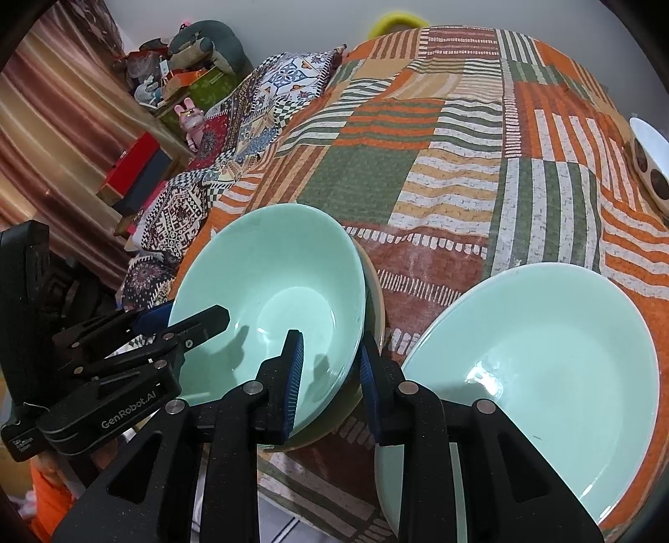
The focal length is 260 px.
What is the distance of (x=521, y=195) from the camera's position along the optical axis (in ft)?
0.481

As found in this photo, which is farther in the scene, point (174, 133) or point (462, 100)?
point (174, 133)

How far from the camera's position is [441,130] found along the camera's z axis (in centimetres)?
22.2

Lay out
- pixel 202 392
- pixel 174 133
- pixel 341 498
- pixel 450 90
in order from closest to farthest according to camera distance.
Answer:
pixel 341 498, pixel 202 392, pixel 450 90, pixel 174 133

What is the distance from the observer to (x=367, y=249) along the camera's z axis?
196mm

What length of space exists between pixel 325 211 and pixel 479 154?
0.158 meters

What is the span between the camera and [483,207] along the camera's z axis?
16.2 centimetres

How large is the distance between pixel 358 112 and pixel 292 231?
0.784ft

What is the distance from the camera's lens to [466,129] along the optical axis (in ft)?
0.690

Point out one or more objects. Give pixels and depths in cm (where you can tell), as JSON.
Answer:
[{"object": "green plate", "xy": [544, 355]}, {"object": "pale green bowl", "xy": [272, 259], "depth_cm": 17.6}, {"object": "beige bowl", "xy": [375, 301]}]

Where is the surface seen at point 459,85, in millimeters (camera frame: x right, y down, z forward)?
(216, -314, 291)

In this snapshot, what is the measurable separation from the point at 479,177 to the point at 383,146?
110 millimetres

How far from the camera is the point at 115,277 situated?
1170 mm

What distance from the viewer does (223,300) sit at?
18.1cm

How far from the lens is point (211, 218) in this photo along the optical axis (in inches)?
14.65

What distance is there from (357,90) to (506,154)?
359mm

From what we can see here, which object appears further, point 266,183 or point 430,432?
point 266,183

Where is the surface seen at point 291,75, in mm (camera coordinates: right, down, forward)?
(-93, -523, 514)
